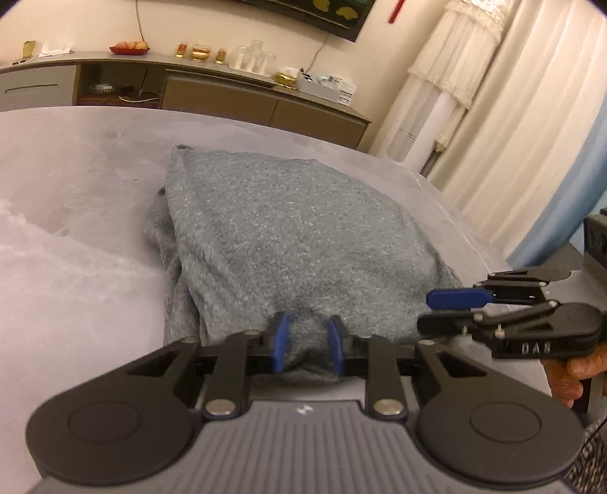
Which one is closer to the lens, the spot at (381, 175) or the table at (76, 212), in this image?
the table at (76, 212)
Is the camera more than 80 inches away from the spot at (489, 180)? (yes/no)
no
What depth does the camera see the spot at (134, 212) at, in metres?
0.201 metres
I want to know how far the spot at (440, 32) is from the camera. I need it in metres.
1.193 metres
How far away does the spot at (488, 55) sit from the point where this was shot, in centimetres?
115.4 centimetres
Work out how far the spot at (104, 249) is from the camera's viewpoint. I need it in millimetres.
164 millimetres
